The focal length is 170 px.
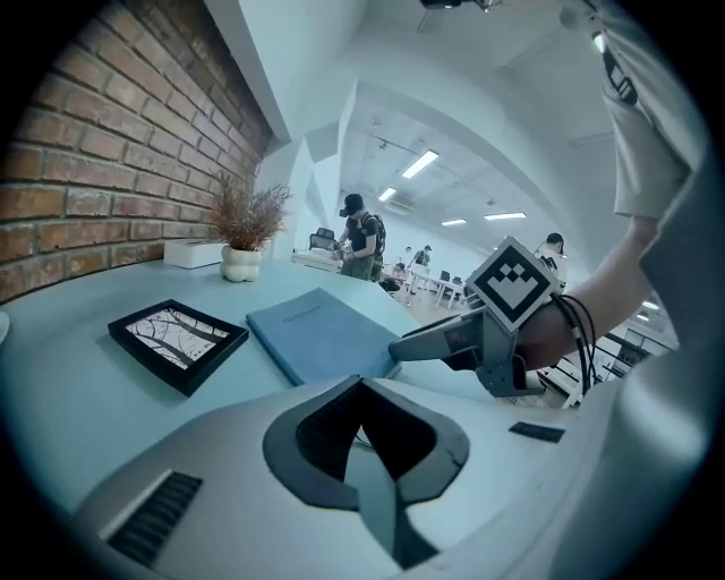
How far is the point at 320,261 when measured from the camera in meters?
1.384

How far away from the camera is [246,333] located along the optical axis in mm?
194

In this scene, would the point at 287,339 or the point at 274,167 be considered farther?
the point at 274,167

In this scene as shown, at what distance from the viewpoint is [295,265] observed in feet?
2.615

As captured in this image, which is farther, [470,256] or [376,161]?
[470,256]

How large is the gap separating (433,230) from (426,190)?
116.5cm

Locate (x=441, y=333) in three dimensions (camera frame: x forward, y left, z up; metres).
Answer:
(0.172, -0.084, -0.046)

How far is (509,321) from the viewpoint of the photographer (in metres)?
0.119

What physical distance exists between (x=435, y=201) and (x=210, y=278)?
527.7 centimetres

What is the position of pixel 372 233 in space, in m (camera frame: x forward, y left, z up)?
(1.622, -0.087, 0.561)

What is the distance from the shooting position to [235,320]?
230mm

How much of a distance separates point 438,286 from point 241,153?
4.507m

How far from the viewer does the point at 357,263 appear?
175.7cm

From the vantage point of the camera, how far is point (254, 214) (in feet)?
1.115

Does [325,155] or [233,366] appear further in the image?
[325,155]

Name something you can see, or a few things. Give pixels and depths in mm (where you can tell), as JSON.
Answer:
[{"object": "white box", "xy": [193, 253]}, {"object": "white vase", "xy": [240, 265], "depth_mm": 364}]

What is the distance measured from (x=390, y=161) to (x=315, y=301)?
3986mm

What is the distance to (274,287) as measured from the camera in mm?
426
